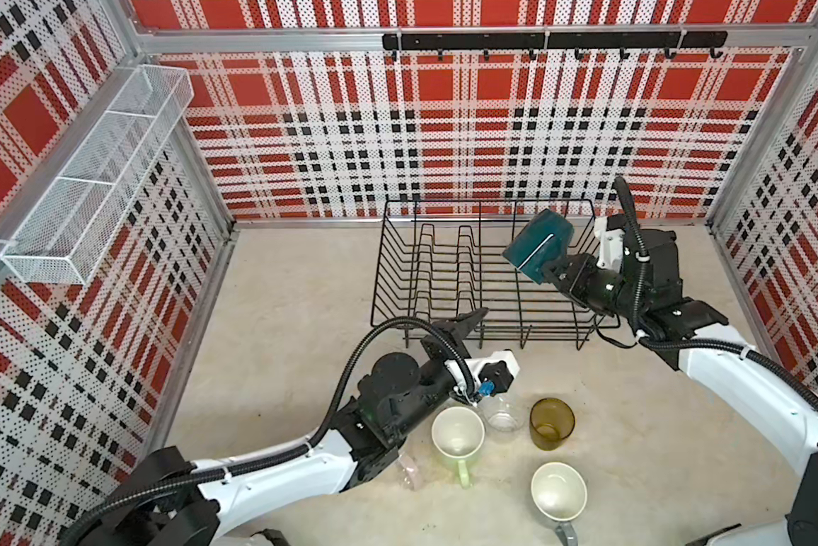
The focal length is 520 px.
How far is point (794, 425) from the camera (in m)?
0.47
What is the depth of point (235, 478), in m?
0.48
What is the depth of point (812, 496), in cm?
44.3
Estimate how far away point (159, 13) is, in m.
0.89
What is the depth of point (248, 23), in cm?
90.4
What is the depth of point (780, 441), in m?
0.49
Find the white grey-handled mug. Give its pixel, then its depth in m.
(559, 491), 0.851 m
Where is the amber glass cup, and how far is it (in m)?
(552, 421), 0.901 m
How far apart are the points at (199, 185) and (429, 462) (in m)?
0.77
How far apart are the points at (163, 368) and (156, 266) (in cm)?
20.5
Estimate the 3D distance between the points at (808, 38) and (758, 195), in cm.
32.6
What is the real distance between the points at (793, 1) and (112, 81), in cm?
115.2
